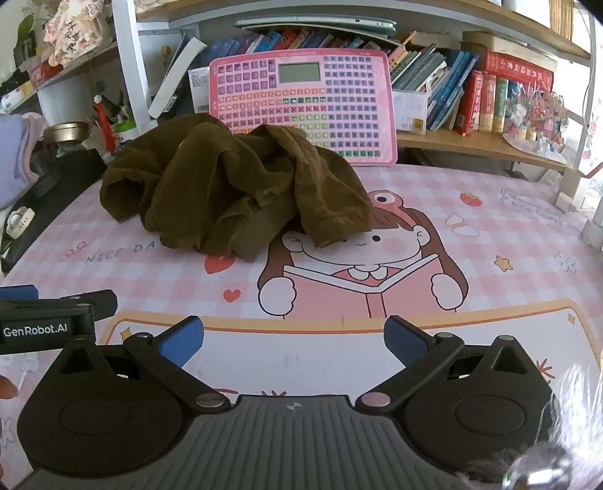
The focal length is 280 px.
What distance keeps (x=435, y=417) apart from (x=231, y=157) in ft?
0.905

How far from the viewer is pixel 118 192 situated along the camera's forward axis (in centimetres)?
34.4

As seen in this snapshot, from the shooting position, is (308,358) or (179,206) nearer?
(308,358)

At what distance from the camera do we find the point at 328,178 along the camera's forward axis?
0.293 metres

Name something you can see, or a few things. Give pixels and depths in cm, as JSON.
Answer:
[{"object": "pink checked desk mat", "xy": [490, 233], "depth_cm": 29.6}]

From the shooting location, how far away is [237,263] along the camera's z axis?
0.289m

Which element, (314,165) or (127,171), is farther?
(127,171)

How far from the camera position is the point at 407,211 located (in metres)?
0.339

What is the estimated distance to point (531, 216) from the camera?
316 mm

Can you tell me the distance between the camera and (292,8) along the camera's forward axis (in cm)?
39.7

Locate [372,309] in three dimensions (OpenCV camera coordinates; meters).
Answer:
(0.069, 0.050, 0.233)

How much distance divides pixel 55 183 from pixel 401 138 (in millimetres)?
713

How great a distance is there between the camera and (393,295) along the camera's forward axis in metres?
0.242

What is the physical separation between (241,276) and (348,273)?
0.104 meters

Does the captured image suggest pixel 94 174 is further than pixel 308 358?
Yes

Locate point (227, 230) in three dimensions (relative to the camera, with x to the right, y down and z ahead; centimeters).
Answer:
(-6.3, -2.1, 27.4)

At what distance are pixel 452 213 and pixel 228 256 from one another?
289 mm

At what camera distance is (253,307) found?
245 millimetres
